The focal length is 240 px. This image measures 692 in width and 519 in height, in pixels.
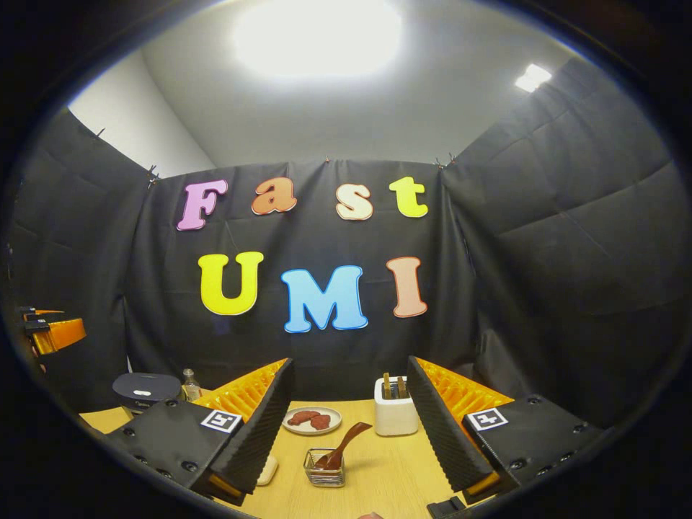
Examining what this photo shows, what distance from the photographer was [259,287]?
3.209 feet

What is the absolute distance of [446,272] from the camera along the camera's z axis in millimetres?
1024

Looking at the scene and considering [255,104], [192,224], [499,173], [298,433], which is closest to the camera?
[298,433]

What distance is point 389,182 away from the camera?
4.034 ft

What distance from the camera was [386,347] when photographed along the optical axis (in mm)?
920

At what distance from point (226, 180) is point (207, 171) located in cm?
20.2

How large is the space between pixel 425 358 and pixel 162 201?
5.683ft

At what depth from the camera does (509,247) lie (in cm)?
76.5

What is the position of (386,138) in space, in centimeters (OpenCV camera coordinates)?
(47.7, -164.7, 237.7)

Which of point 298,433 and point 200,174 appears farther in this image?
point 200,174

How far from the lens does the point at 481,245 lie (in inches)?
37.60

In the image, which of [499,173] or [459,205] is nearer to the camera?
[499,173]

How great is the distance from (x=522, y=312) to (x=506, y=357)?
24.1cm

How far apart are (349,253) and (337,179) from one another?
500mm

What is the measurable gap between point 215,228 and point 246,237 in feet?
0.609

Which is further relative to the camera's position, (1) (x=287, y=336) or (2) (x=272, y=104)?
(2) (x=272, y=104)

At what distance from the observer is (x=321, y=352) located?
90.3cm

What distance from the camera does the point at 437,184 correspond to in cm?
124.8

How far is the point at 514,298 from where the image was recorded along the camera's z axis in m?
0.752

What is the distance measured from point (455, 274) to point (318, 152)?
2.559 metres

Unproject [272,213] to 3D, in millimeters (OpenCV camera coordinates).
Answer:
(-368, -263, 1090)

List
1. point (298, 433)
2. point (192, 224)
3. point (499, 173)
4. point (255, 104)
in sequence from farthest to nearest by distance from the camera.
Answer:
1. point (255, 104)
2. point (192, 224)
3. point (499, 173)
4. point (298, 433)

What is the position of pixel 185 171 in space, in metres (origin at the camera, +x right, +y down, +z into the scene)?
(-2.343, -1.458, 2.531)
